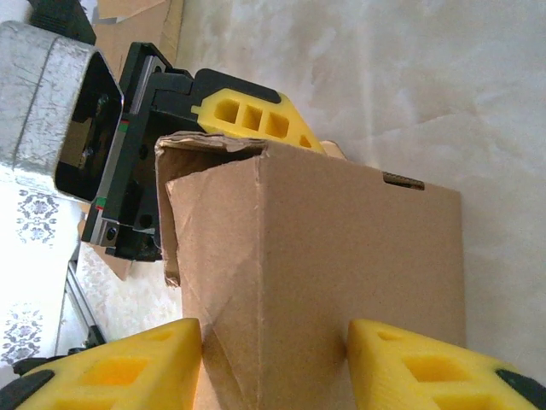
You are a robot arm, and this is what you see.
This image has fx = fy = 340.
> Does pointing the jaws straight at the brown box at x=296, y=243 require an upward or a downward shift in the gripper camera image? Use a full sentence.
Aiming the end effector at the brown box at x=296, y=243 requires, in the camera image, a move up.
> What lateral offset do the fingertips have to make up to be aligned with the brown box at x=296, y=243? Use a full sentence.
Compared with the fingertips, the brown box at x=296, y=243 sits off to the side by 0.5 cm to the right.
> Work out how far the brown box at x=296, y=243 is from the camera's viewpoint. Use a full sentence.
In this image, the depth of the brown box at x=296, y=243 is roughly 8.6 cm.
